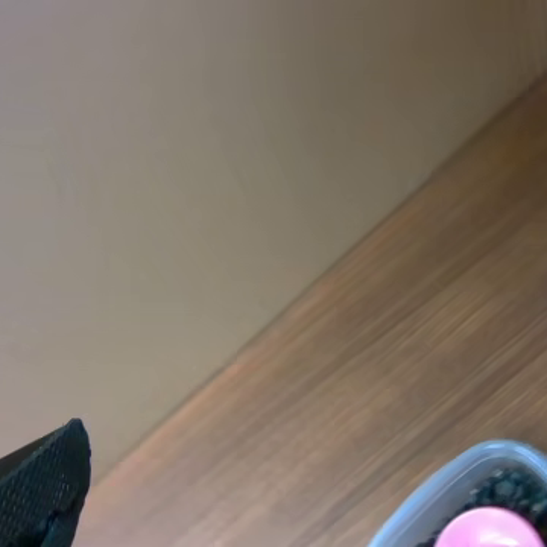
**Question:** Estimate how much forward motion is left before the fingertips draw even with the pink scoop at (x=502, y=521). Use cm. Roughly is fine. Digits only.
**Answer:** 16

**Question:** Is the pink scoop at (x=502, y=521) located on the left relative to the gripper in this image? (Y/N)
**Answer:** N

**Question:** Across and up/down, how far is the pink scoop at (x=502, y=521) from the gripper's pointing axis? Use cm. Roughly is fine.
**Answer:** right 12, then down 22

